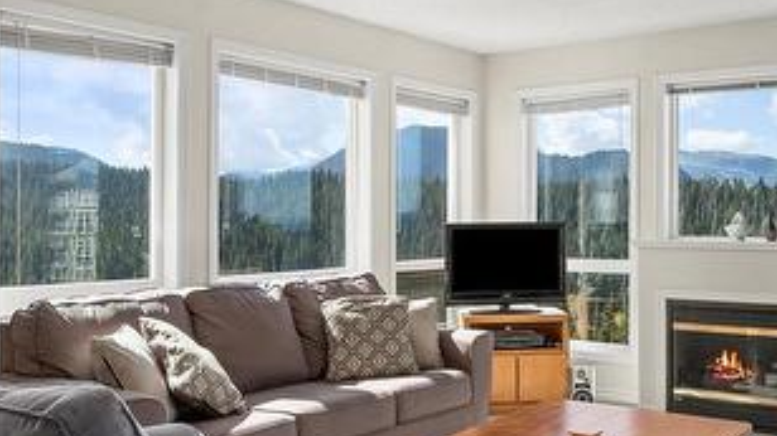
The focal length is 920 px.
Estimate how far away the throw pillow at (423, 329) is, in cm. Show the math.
Edges: (422, 298), (429, 369)
True size: about 36.9 cm
Size in the image = sqrt((429 - 422)^2 + (369 - 298)^2) = 71 px
Depth = focal length * true size / size in the image = 920 * 36.9 / 71 = 478.1 cm
